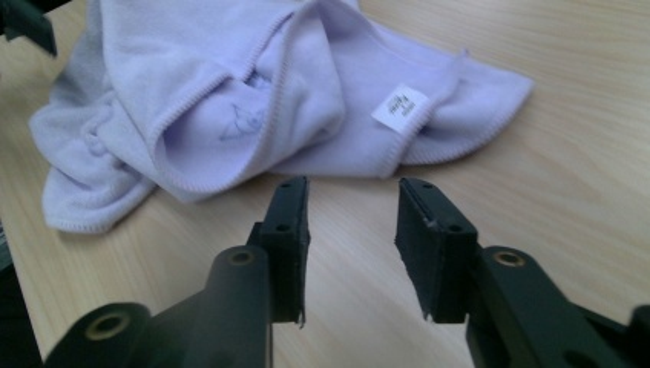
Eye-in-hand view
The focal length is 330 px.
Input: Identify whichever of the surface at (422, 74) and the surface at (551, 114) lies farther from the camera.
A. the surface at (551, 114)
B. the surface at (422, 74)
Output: B. the surface at (422, 74)
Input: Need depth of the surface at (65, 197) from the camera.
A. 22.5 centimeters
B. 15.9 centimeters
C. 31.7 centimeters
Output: A. 22.5 centimeters
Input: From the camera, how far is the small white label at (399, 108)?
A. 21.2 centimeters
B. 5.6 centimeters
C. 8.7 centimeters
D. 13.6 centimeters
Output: A. 21.2 centimeters
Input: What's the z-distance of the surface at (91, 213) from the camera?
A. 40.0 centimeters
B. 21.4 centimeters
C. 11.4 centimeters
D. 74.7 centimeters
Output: B. 21.4 centimeters
